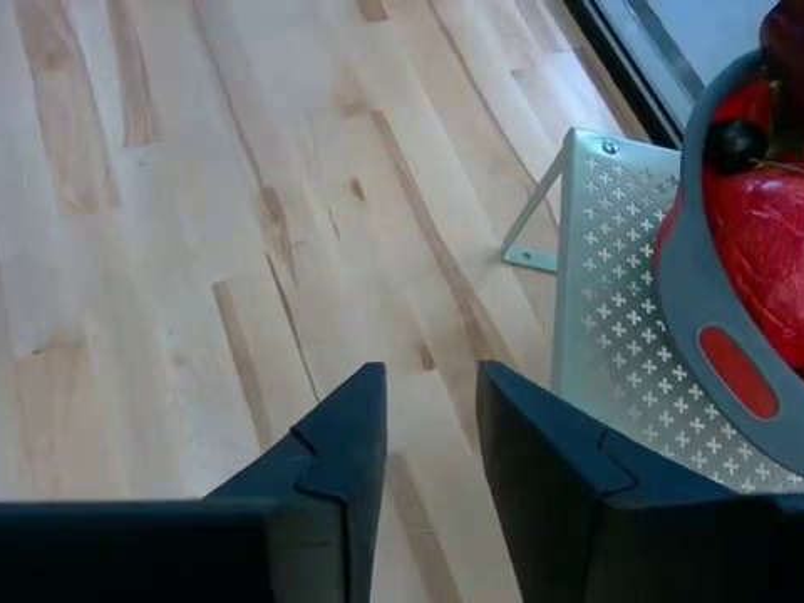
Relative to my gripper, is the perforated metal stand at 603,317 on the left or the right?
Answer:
right
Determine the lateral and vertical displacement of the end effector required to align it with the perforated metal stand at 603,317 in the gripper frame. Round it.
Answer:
0.09 m to the right, 0.05 m down
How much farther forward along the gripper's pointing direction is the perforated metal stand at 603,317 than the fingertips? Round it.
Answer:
0.15 m
